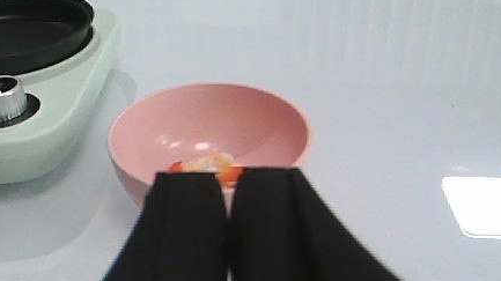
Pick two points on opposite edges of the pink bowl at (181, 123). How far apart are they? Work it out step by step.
Real size ≈ 13.2 cm
Edges: (111, 156), (299, 111)
Size in pixels = √((299 - 111)² + (156 - 111)²) = 193 px
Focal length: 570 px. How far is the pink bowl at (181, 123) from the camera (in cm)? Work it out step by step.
Distance from the camera = focal length × real size / size in pixels = 570 × 13.2 / 193 = 39.0 cm
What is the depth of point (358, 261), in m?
0.079
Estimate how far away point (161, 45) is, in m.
0.643
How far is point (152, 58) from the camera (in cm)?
61.4
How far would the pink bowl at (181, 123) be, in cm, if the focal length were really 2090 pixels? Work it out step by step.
Distance from the camera = focal length × real size / size in pixels = 2090 × 13.2 / 193 = 142.9 cm
